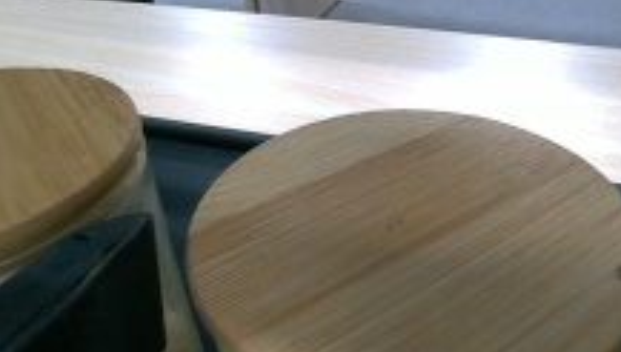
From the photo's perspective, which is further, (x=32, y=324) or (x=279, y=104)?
(x=279, y=104)

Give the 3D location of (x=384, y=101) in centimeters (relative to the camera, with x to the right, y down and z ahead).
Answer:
(4.9, -4.8, 40.0)

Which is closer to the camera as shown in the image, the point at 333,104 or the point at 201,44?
the point at 333,104

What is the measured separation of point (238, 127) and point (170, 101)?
63 mm

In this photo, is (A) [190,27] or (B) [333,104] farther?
(A) [190,27]

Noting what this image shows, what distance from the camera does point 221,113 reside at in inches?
15.74

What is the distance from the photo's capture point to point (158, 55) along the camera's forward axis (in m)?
0.484

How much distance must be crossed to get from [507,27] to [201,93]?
1.831m

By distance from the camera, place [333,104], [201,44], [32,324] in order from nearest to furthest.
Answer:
[32,324]
[333,104]
[201,44]

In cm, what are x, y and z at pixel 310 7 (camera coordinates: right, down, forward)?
(0.6, -57.8, 216.3)

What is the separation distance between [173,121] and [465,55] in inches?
8.52

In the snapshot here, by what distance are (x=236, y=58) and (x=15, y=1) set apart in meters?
0.262

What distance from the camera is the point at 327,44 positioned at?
1.582 ft

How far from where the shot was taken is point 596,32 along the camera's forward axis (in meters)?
1.962

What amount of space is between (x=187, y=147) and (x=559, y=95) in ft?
0.769

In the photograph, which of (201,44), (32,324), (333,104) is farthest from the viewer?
(201,44)

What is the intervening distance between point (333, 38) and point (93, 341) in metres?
0.432

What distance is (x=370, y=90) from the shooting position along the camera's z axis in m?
0.416

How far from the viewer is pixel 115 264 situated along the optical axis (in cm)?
8.3

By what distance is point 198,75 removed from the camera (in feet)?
1.472

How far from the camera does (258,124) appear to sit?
385mm

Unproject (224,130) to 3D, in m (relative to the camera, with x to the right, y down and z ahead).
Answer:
(-0.046, -0.025, 0.350)

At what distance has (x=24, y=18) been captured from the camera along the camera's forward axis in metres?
0.564
